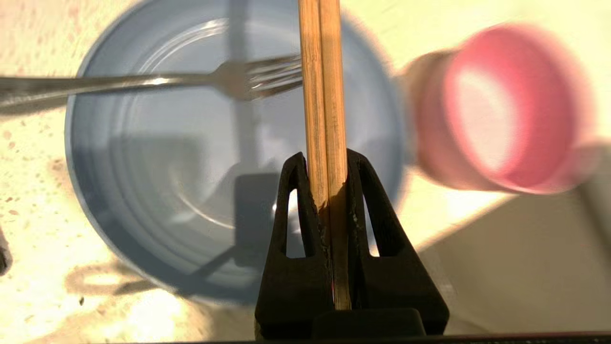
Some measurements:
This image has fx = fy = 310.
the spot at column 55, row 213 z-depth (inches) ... 7.5
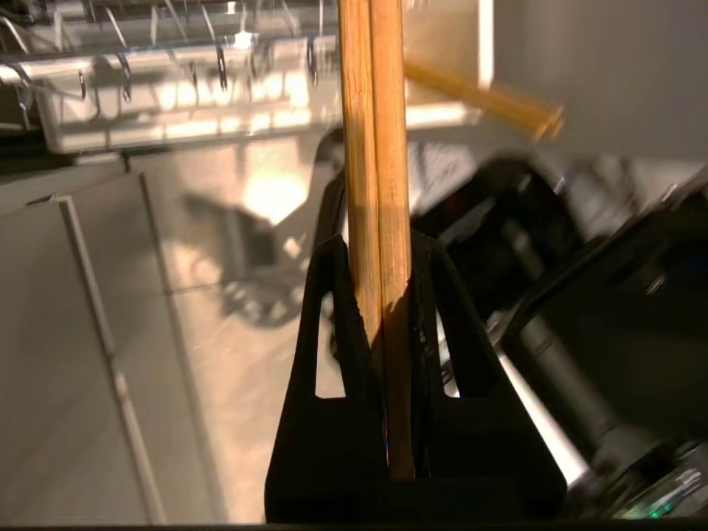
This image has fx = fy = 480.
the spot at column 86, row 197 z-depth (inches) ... 20.9
